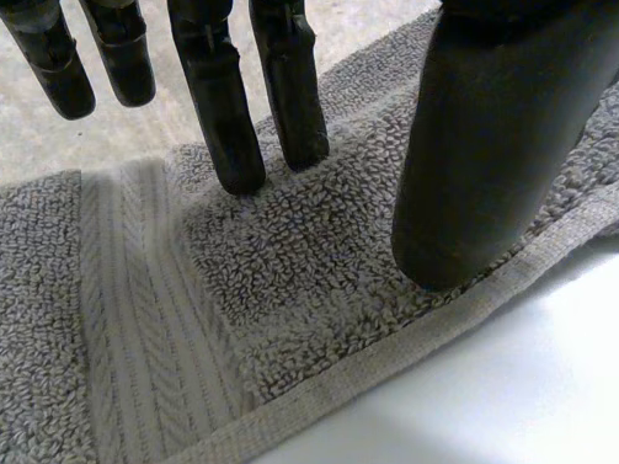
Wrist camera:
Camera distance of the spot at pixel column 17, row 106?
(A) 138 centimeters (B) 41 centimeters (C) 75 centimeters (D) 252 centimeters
B
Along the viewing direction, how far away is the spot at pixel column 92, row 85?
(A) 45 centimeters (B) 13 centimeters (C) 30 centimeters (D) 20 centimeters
A
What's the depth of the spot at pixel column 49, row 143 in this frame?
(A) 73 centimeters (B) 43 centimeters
B
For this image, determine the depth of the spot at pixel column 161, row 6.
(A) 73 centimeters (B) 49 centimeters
B
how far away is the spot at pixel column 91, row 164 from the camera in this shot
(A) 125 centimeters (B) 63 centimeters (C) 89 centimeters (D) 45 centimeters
D
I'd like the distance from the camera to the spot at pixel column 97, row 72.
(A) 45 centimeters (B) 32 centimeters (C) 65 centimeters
A
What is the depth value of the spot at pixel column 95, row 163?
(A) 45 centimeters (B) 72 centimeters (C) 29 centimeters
A
